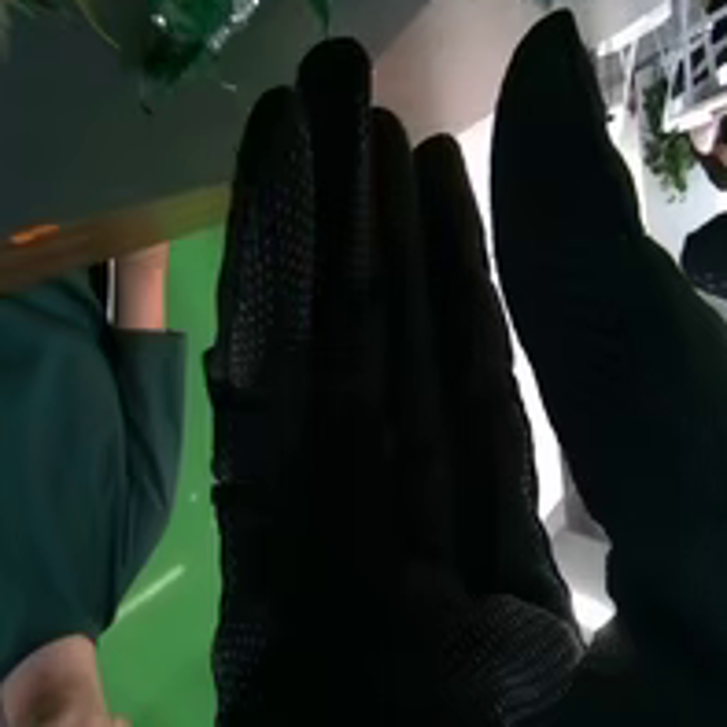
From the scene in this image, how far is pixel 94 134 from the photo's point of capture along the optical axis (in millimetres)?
198

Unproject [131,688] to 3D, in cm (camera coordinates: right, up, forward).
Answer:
(-61.7, -48.6, 114.3)

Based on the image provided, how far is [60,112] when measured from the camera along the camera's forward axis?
0.173 metres

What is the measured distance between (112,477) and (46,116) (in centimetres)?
66.3

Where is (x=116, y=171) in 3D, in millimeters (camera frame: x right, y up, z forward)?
(-137, 60, 238)

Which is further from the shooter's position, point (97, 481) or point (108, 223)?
point (97, 481)

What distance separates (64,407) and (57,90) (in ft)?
2.025

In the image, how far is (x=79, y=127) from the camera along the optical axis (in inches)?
7.38

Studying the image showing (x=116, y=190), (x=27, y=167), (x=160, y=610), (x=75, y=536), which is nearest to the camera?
(x=27, y=167)

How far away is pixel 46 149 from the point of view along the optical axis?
18.9 cm

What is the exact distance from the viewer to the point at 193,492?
1.231 m

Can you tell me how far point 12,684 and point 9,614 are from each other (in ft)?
0.221

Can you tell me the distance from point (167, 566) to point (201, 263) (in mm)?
485

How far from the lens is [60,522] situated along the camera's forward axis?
2.242ft

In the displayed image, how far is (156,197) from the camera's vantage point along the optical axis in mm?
298

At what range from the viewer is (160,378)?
2.587ft

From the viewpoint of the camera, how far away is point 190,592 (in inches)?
48.87

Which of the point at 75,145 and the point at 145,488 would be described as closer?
the point at 75,145

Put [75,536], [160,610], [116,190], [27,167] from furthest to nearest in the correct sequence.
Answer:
[160,610]
[75,536]
[116,190]
[27,167]

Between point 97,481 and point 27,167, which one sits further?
point 97,481

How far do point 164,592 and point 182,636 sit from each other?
0.099 metres

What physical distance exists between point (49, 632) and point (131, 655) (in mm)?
495

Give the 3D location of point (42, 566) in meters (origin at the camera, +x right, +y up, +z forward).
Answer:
(-0.497, -0.177, 0.674)
